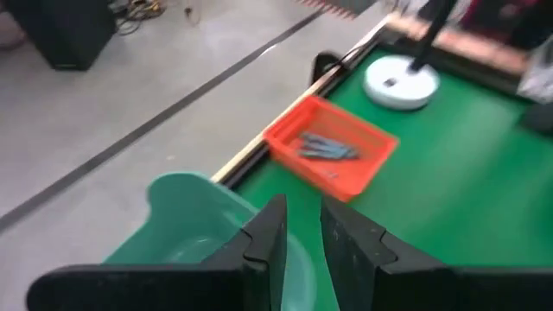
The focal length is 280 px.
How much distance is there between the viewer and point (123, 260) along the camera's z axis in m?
0.281

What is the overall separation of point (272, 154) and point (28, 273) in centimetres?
129.9

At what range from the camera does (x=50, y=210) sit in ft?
4.204

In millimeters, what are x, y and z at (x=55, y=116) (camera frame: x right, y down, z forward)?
(-1337, -251, 1657)

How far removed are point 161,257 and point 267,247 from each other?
1.010ft

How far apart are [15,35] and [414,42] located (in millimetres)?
2790

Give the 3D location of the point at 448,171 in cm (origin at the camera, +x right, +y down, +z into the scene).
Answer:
(25.5, 2.0, 41.9)

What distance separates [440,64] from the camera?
0.566 metres

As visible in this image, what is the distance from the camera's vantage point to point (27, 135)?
156.6 centimetres

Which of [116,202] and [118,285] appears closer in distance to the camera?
[118,285]

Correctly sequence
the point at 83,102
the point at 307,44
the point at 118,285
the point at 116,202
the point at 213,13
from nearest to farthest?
the point at 118,285, the point at 116,202, the point at 83,102, the point at 307,44, the point at 213,13

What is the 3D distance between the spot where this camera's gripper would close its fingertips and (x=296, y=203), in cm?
28.0

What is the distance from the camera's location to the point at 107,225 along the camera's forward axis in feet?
4.024

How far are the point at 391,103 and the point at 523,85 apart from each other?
10.21 inches

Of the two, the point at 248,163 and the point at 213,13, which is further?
the point at 213,13

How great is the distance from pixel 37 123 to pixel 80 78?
0.432m

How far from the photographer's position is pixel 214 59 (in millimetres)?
2014

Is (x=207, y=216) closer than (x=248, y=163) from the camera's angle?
Yes

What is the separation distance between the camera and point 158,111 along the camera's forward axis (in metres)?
1.688

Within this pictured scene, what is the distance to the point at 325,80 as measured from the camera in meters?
0.530

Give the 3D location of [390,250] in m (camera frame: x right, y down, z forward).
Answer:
(0.026, 0.021, 0.064)

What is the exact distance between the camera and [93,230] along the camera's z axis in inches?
47.89

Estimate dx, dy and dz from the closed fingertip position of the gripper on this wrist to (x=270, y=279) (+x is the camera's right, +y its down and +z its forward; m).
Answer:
(-0.012, 0.004, -0.057)

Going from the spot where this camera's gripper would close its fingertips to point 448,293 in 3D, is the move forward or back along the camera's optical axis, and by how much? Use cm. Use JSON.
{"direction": "back", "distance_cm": 7.2}

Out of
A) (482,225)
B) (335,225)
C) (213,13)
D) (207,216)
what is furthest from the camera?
(213,13)

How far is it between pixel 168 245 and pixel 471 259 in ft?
1.200

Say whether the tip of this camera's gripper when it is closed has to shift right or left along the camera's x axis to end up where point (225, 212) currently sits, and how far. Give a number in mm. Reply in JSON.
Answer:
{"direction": "left", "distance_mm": 69}
